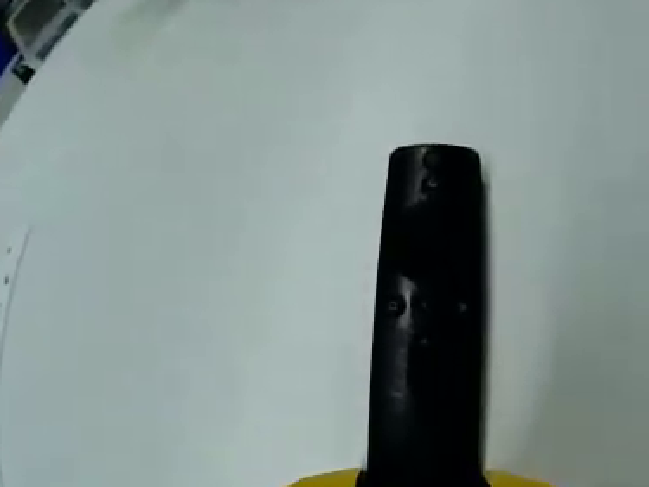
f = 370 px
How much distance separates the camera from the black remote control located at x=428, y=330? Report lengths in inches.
Around 4 in.
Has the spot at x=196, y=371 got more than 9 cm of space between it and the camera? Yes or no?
Yes
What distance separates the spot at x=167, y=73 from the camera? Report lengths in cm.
Close to 26 cm.
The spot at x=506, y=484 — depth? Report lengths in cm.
Roughly 7 cm.
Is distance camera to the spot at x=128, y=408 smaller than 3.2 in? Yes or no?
No
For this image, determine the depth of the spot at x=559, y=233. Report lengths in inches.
It's about 5 in away.
